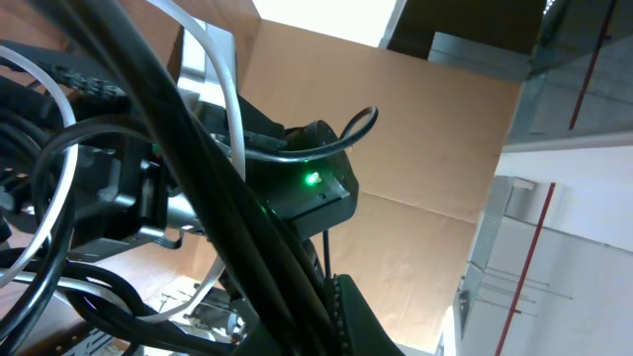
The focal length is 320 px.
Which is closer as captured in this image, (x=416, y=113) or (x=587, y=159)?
(x=416, y=113)

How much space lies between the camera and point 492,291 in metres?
3.075

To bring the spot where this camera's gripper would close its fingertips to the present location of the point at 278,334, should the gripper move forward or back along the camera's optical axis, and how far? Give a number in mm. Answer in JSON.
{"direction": "back", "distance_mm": 33}

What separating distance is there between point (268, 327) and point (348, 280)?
0.030 meters

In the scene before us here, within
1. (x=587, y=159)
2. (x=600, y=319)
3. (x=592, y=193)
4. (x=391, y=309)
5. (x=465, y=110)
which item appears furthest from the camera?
(x=600, y=319)

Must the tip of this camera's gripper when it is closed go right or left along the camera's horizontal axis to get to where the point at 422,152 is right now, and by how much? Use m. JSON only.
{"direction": "right", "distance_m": 0.299}

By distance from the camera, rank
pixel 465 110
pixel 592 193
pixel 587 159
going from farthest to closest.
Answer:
pixel 592 193
pixel 587 159
pixel 465 110

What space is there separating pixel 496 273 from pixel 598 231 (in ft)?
3.055

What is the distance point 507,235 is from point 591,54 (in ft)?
5.573

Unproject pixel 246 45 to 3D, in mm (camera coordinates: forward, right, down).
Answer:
(895, -202, -370)

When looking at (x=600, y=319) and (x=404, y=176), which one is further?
(x=600, y=319)

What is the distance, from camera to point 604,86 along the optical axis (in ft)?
8.608

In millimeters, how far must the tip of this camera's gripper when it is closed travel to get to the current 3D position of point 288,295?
29

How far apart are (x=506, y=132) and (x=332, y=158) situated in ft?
2.774

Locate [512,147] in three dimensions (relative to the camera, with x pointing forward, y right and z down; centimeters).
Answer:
(229.8, 139.6, -22.0)

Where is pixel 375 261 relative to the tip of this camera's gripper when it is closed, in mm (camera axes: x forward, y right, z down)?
(861, 169, 214)

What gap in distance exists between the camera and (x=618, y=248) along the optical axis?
2.860 meters

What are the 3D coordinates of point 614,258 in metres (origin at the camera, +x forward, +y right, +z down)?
(2.906, 2.702, 0.733)

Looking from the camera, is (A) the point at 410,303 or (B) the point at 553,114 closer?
(A) the point at 410,303

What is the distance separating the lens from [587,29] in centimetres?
269.5

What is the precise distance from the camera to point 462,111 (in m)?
0.901

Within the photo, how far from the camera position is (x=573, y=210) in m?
2.853

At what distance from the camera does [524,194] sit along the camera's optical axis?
314.6 cm

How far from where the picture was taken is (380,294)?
960mm

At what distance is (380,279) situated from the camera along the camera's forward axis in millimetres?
958

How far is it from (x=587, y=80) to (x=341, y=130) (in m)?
2.938

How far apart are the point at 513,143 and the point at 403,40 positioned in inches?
72.60
